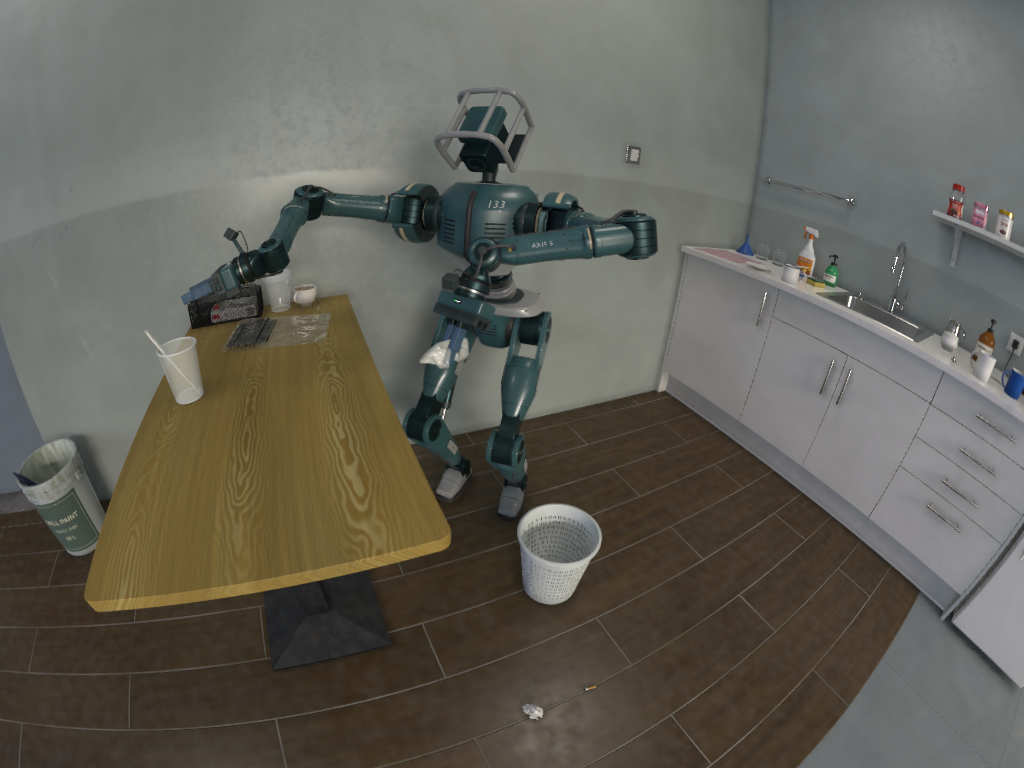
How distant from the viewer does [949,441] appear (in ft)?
3.422

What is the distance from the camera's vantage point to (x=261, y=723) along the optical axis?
79.0 cm

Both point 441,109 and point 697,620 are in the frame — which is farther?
point 441,109

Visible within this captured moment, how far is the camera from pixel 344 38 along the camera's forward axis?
1.074m

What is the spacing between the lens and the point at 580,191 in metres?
1.764

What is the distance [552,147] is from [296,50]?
1068 millimetres

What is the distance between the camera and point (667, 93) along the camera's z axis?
1689mm

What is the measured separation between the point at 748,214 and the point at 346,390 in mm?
2543

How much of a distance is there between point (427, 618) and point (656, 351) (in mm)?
1914

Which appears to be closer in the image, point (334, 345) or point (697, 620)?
point (334, 345)

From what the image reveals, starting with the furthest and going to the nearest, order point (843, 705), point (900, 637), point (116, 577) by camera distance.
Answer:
1. point (900, 637)
2. point (843, 705)
3. point (116, 577)

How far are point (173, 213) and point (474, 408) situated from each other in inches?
60.62

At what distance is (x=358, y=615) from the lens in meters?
1.145

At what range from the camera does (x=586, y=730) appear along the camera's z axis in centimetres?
90.0

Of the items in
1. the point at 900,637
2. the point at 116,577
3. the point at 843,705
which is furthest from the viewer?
the point at 900,637

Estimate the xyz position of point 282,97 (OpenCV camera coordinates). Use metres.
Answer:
(-0.764, -0.953, 1.091)

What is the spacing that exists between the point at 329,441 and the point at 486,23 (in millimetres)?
1551

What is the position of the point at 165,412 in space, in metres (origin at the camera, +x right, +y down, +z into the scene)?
(-0.793, 0.065, 0.777)

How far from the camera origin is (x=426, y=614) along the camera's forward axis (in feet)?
3.989

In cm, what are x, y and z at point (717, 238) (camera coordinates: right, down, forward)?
(120.9, -85.6, 227.4)

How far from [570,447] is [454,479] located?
2.045 ft

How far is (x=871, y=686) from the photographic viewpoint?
33.79 inches

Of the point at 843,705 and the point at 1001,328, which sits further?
the point at 1001,328
